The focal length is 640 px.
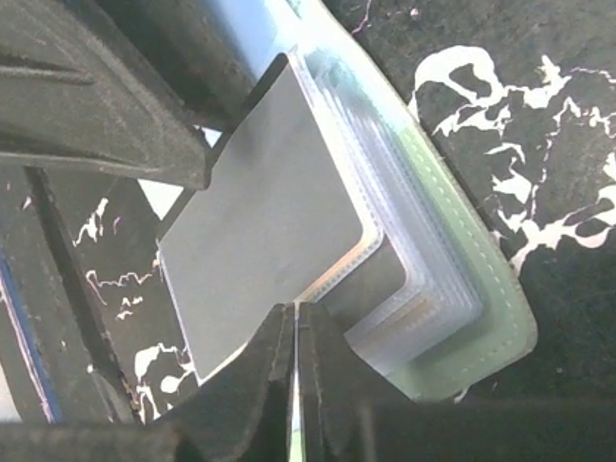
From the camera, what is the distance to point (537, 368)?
13.9cm

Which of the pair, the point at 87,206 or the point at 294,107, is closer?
the point at 294,107

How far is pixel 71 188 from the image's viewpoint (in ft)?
0.947

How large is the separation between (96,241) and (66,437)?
0.851 feet

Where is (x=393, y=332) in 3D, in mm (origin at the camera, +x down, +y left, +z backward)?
(23, -19, -141)

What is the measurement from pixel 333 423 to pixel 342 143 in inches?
3.12

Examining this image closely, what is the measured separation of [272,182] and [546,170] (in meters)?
0.066

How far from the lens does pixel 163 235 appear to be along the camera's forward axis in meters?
0.206

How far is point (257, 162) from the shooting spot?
16.6cm

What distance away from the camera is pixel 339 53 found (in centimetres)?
15.8

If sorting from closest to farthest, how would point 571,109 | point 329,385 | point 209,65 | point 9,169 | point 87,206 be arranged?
point 329,385 < point 571,109 < point 209,65 < point 87,206 < point 9,169

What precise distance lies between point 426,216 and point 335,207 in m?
0.020

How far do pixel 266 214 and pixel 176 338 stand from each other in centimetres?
10.0

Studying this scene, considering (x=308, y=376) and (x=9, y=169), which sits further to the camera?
(x=9, y=169)

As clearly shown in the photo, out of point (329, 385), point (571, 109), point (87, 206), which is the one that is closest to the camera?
point (329, 385)

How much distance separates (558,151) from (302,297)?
67 mm

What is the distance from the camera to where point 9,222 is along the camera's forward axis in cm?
35.8

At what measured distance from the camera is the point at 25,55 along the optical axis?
14.2 centimetres

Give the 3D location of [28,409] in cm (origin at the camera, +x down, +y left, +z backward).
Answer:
(10.7, 16.7, -37.7)

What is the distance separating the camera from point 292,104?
0.154 metres

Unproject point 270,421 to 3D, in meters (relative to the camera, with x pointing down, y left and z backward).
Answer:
(0.023, 0.005, -0.078)

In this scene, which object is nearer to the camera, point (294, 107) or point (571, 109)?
point (571, 109)

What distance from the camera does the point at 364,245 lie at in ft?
0.457
